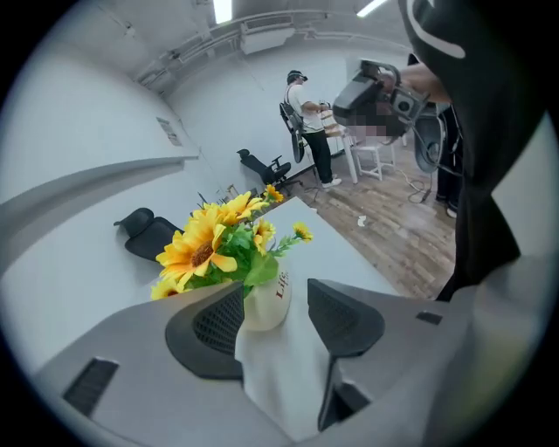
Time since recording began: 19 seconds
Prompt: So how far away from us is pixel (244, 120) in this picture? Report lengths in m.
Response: 2.09 metres

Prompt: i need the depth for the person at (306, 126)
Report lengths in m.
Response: 1.42 metres

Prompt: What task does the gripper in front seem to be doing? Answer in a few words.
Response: Grasping the flower vase

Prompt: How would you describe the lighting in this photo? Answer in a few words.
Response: Bright indoor overhead lighting

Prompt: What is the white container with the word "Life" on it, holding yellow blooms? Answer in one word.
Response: Vase

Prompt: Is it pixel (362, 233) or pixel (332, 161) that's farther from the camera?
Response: pixel (332, 161)

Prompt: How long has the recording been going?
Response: The recording has been going for 19 seconds.

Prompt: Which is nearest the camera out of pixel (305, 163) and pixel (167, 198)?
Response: pixel (167, 198)

